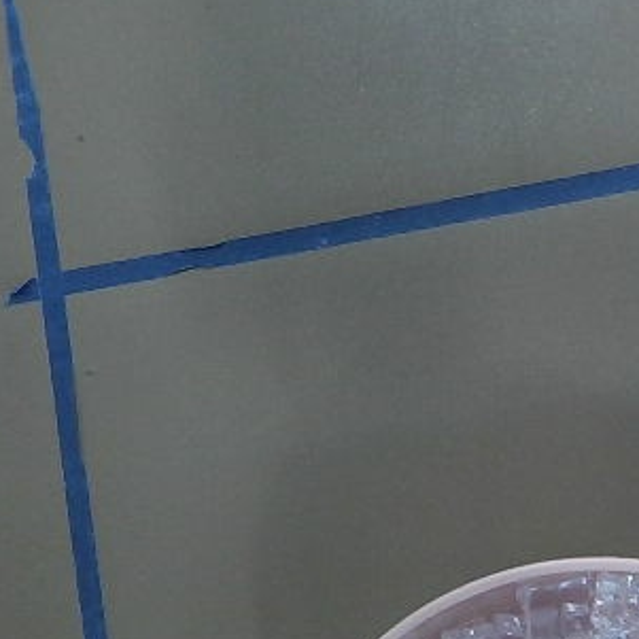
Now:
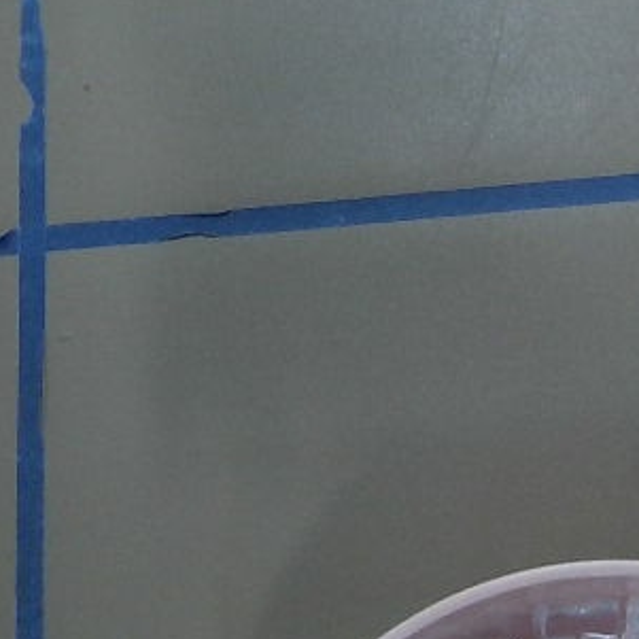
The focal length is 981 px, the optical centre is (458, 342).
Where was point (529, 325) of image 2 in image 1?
[503, 324]
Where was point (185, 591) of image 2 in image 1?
[223, 584]
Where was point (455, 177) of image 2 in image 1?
[424, 191]
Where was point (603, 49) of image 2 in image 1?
[551, 56]
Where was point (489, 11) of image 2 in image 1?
[441, 29]
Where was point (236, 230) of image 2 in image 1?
[231, 259]
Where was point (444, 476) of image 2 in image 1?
[439, 466]
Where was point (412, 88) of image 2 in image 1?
[377, 110]
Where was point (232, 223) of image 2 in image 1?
[226, 254]
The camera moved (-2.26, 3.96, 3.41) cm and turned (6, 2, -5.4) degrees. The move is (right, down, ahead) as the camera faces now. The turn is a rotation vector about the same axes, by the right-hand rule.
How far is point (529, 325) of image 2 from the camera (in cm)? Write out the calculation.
Same point in image 1: (503, 324)
Lens distortion: small
Corrected for the turn = (503, 324) rotated by (-6, -2, 5.4) degrees = (465, 429)
Disparity in y = 429 - 325 = 104 px
Pixels from centre = 429 - 342 = 87 px
Depth = (focal length * move down - pixels from centre * move ahead) / disparity = (981 * 3.96 - 87 * 3.41) / 104 = (3884.76 - 296.67) / 104 = 3588.09 / 104 = 34.5 cm
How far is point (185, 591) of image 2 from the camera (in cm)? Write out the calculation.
Same point in image 1: (223, 584)
Lens distortion: small
Corrected for the turn = (223, 584) rotated by (-6, -2, 5.4) degrees = (151, 673)
Disparity in y = 673 - 591 = 82 px
Pixels from centre = 673 - 342 = 331 px
Depth = (focal length * move down - pixels from centre * move ahead) / disparity = (981 * 3.96 - 331 * 3.41) / 82 = (3884.76 - 1128.71) / 82 = 2756.05 / 82 = 33.6 cm
